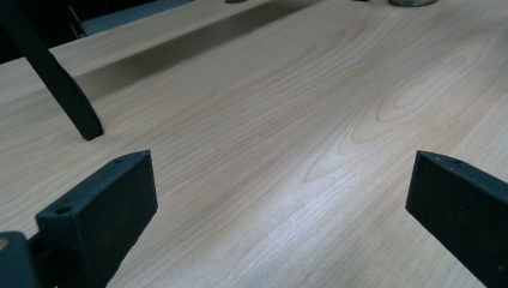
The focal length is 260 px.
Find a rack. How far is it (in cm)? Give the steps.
Pixel: (56, 77)
Opposite edges: (39, 76), (57, 62)
Span in the image = sqrt((57 - 39)^2 + (76 - 62)^2) = 23 px
Physical span ≈ 1.6 cm
Distance from the camera = focal length * physical span / span in the image = 260 * 1.6 / 23 = 18.1 cm
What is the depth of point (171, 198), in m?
0.171
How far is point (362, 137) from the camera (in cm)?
19.4
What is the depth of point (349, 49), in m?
0.312
